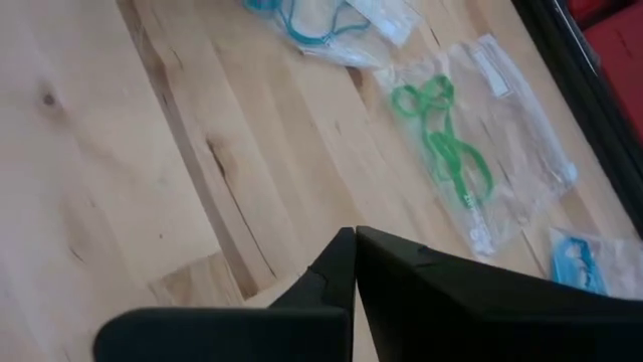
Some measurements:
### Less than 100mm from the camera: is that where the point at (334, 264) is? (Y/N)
Y

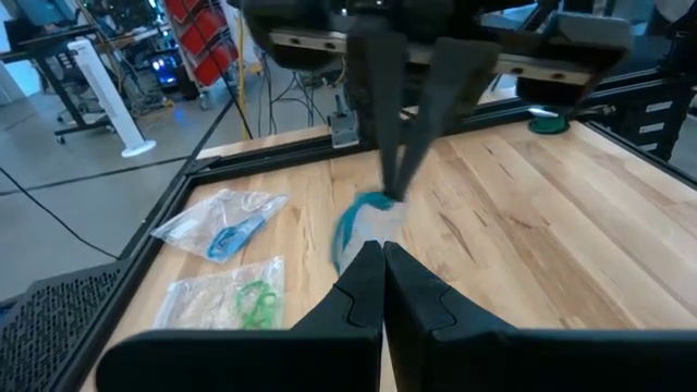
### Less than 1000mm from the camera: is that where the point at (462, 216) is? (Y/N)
Y

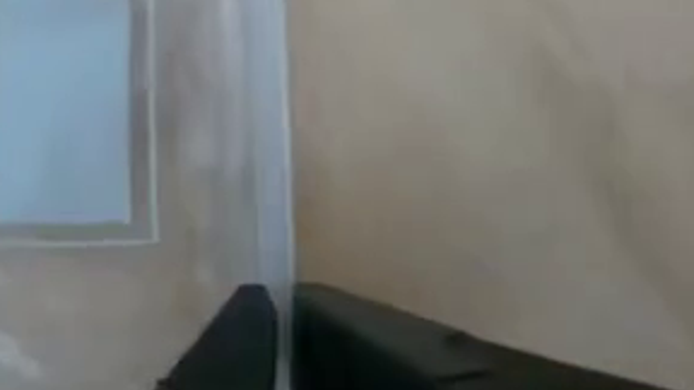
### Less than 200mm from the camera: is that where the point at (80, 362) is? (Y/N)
Y

